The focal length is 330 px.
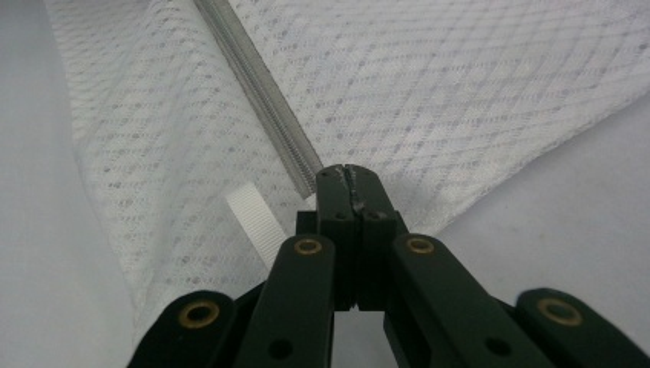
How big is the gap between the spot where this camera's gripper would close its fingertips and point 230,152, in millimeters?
49

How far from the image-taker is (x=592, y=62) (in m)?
0.113

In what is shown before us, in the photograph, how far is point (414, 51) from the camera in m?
0.129

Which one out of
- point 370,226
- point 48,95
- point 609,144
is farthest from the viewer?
point 48,95

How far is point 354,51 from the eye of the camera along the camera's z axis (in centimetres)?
13.5

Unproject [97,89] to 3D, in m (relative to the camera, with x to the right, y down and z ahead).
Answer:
(-0.108, -0.045, 0.158)

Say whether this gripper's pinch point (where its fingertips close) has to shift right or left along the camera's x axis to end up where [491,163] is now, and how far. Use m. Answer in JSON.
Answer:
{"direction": "right", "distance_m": 0.045}

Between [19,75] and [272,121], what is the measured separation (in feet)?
0.529

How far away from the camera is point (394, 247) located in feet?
0.225

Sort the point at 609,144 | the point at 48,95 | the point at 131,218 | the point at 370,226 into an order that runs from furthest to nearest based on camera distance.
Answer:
the point at 48,95 → the point at 131,218 → the point at 609,144 → the point at 370,226

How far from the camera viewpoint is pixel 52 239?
0.137 m

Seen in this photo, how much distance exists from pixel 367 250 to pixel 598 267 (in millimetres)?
70

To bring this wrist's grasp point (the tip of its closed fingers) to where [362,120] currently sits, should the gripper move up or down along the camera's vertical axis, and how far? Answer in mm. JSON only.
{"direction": "up", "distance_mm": 30}

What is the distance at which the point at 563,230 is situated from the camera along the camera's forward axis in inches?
3.82

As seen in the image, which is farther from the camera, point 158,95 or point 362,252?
point 158,95

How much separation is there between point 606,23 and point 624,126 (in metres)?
0.040

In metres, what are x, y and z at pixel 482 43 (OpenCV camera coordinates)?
(0.059, -0.052, 0.123)

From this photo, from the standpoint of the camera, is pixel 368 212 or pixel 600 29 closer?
pixel 368 212

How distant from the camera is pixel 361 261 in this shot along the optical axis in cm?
7.4

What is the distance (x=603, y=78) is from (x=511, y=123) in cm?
3.3

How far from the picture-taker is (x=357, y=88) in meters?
0.128

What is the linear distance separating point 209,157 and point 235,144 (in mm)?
11

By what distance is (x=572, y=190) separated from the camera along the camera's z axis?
3.94 inches

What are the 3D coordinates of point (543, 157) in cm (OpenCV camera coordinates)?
(7.0, -0.8, 10.5)

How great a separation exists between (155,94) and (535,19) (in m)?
0.155

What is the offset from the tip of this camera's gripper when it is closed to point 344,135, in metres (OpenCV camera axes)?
(-0.002, -0.024, 0.010)

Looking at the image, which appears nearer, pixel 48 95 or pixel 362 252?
pixel 362 252
